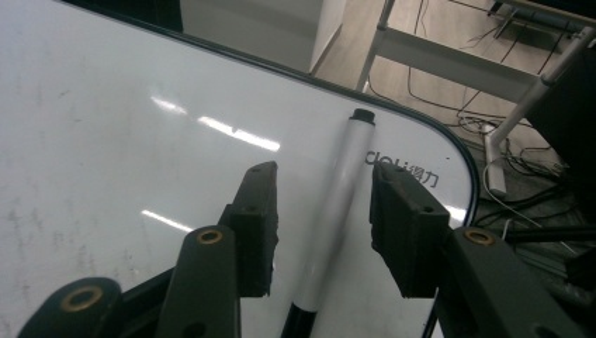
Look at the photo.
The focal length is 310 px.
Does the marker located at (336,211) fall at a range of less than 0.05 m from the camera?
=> no
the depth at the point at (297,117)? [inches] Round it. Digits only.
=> 5
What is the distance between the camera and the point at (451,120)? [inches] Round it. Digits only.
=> 68
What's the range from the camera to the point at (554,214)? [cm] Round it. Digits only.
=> 138
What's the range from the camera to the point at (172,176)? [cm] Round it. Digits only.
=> 13
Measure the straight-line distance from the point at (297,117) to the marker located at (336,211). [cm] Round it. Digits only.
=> 4
